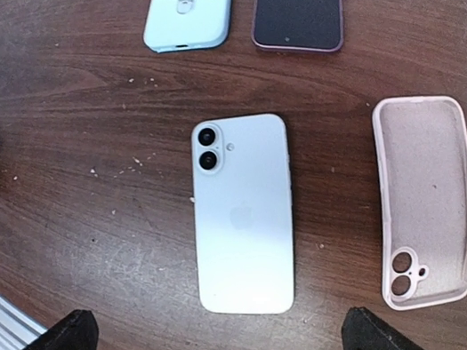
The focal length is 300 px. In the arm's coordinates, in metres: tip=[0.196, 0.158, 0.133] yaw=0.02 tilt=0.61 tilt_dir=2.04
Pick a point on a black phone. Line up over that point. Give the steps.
Black phone: at (297, 15)
Going straight down, the gripper lands at: (267, 267)
Offset right in the image ≈ 0.035 m
Offset up in the image ≈ 0.190 m
Image right, in the arm's axes = (cos(yaw), sin(yaw)) = (cos(0.02), sin(0.02)) = (1.000, 0.020)
Image up, in the arm's axes = (-sin(yaw), cos(yaw)) = (-0.020, 1.000)
Move = offset right × image right + offset up × image up = 0.035 × (1.000, 0.020) + 0.190 × (-0.020, 1.000) = (0.031, 0.191) m
Goal = tip + move = (0.196, 0.158) + (0.031, 0.191) = (0.227, 0.349) m
Distance to move = √(0.031² + 0.191²) = 0.193 m
Lined up before moving (within 0.02 m)? 0.193 ≥ 0.02, so no
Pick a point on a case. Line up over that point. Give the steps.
Case: at (420, 131)
Going straight down, the gripper lands at: (267, 267)
Offset right in the image ≈ 0.119 m
Offset up in the image ≈ 0.093 m
Image right, in the arm's axes = (cos(yaw), sin(yaw)) = (cos(0.02), sin(0.02)) = (1.000, 0.020)
Image up, in the arm's axes = (-sin(yaw), cos(yaw)) = (-0.020, 1.000)
Move = offset right × image right + offset up × image up = 0.119 × (1.000, 0.020) + 0.093 × (-0.020, 1.000) = (0.117, 0.095) m
Goal = tip + move = (0.196, 0.158) + (0.117, 0.095) = (0.313, 0.253) m
Distance to move = √(0.117² + 0.095²) = 0.151 m
Lined up before moving (within 0.02 m)? 0.151 ≥ 0.02, so no
